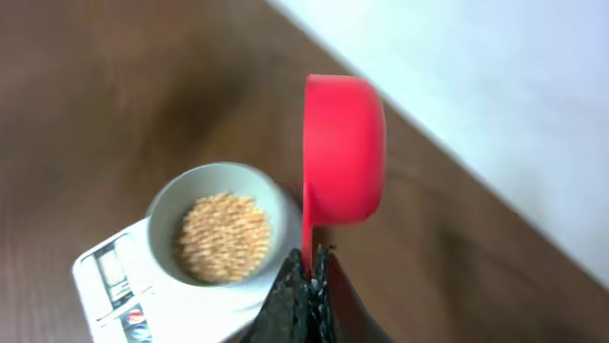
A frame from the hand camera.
Depth to the small round pale bluish-white bowl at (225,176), please. Answer in cm.
~31.5 cm
Relative to my gripper, is the small round pale bluish-white bowl on the left or the right?
left
Work out how far left or right the scoop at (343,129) is from the claw. Answer in cm.
right 1.4 cm
